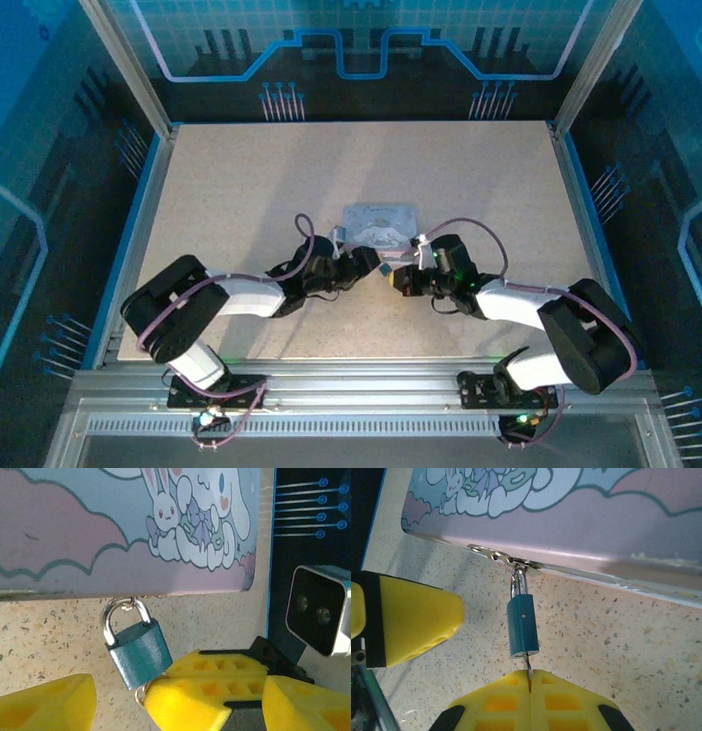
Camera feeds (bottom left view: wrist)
The estimated depth of the silvery shackle at (118, 619) from the camera is 18.1 cm.
From where the picture was taken, the padlock at (138, 651) is about 12.2 cm away.
The estimated depth of the surface at (288, 560) from the camera is 63.1 cm.
The Euclidean distance from the silvery shackle at (118, 619) to the surface at (137, 680) measures 6.3 cm.
The range from the camera to the surface at (0, 663) is 11.7 cm.
